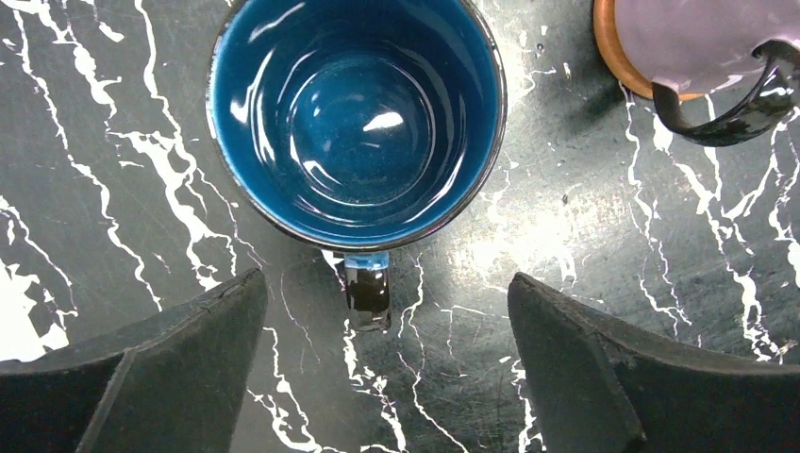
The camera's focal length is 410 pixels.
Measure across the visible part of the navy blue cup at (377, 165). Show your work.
Actual size ≈ 7.7 cm
Edge pixels: (226, 165), (493, 165)
Size in pixels = 493 - 226 = 267 px
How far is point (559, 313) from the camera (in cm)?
10.3
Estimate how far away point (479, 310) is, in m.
0.226
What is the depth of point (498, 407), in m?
0.234
